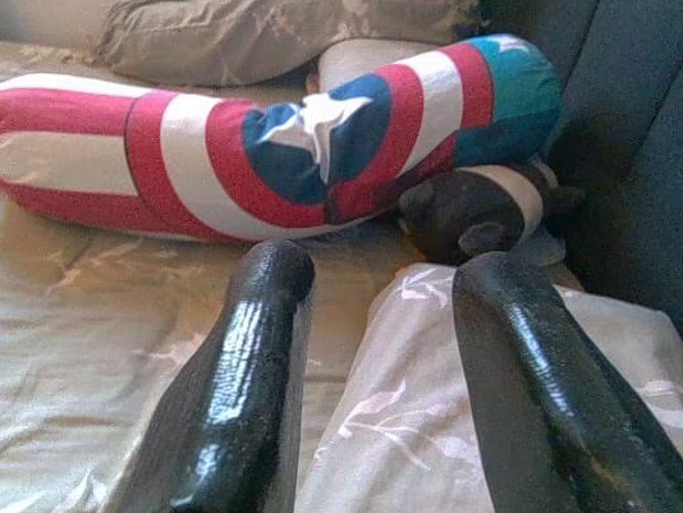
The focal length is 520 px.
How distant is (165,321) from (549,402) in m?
0.59

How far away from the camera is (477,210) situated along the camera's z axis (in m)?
0.64

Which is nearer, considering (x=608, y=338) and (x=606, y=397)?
(x=606, y=397)

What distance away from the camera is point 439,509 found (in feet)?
1.24

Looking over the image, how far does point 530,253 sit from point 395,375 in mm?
406

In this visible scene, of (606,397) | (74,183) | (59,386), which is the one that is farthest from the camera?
(74,183)

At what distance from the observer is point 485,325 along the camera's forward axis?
8.5 centimetres

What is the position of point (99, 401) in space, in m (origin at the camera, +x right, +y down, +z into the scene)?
(-0.241, 0.144, 0.515)

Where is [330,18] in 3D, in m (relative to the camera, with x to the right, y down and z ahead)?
(-0.022, -0.485, 1.038)

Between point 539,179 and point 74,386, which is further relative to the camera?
point 539,179

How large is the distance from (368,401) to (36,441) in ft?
1.01

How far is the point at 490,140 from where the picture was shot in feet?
2.28

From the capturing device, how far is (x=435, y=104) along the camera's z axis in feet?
2.20

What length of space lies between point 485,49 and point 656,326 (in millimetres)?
421

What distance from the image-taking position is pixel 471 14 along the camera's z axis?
1087 mm

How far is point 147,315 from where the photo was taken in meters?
0.61

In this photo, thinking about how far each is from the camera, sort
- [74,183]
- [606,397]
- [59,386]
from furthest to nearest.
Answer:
[74,183] → [59,386] → [606,397]

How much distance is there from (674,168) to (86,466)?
718 millimetres

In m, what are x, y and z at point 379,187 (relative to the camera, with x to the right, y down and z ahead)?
(0.050, -0.091, 0.680)

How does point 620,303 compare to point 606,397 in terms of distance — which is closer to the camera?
point 606,397

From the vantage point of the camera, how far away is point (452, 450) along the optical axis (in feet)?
1.38

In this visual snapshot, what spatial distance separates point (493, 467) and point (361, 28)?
1.07 metres

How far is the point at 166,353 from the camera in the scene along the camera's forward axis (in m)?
0.57
